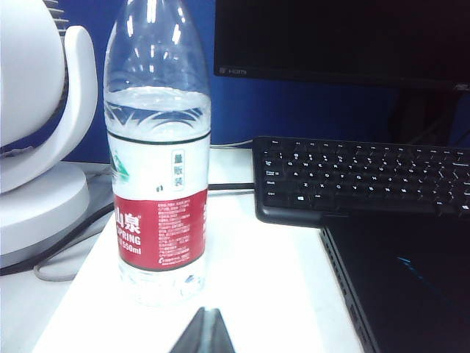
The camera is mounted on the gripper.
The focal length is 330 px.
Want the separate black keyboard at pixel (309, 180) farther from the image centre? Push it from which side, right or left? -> left
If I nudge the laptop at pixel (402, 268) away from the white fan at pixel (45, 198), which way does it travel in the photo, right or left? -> right
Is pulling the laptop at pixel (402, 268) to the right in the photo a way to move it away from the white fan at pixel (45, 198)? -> yes
